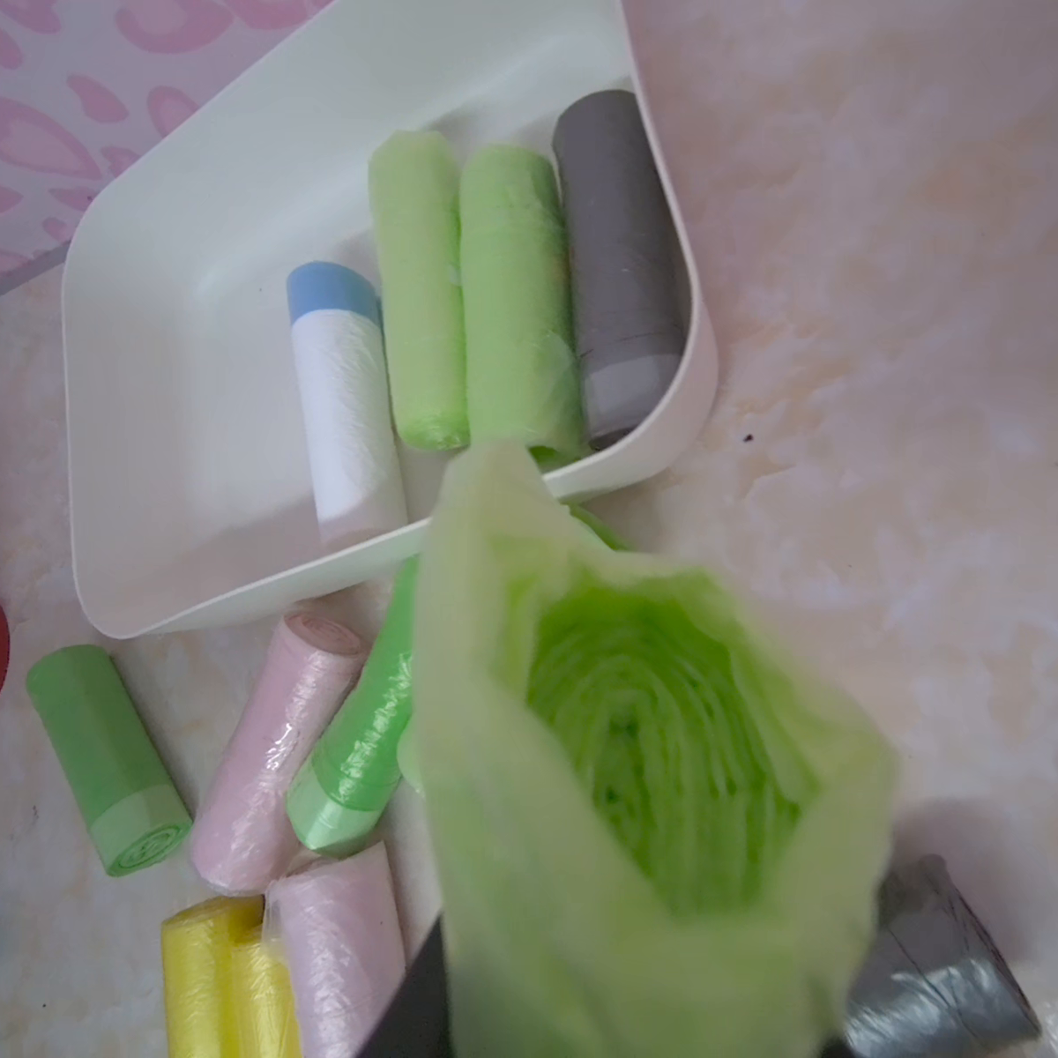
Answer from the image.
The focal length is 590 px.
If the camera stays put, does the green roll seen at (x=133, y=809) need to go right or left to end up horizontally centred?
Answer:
right
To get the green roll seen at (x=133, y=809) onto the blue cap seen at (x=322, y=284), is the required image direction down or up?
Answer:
up
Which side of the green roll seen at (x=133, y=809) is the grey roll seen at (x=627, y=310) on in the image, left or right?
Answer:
right
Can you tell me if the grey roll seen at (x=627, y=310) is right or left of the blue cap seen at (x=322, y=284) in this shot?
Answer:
right
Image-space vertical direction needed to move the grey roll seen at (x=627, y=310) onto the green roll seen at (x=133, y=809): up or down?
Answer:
down
